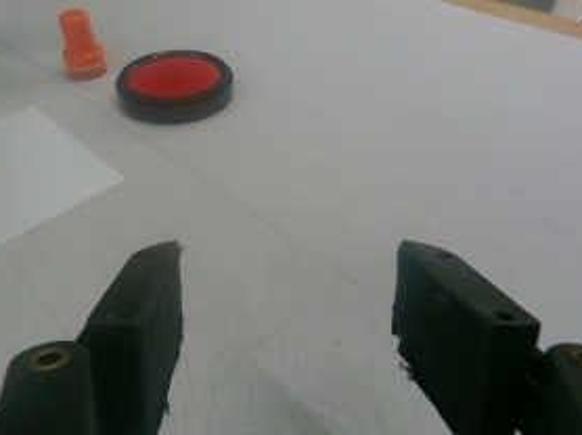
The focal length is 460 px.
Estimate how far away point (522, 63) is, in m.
0.298
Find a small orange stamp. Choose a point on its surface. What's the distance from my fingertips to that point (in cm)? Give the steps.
Where the fingertips would meet: at (284, 277), depth ≈ 11.2 cm
Small orange stamp: at (82, 44), depth ≈ 28.4 cm
Forward = object depth - fingertip depth = 28.4 - 11.2 = 17.2 cm
Right of the fingertips ≈ -11.3 cm
Down from the fingertips ≈ -13.5 cm
Straight-line distance = √(forward² + right² + down²) = √(17.2² + (-11.3)² + (-13.5)²) = 24.6 cm
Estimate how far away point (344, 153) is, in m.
0.233
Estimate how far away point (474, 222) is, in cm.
19.6
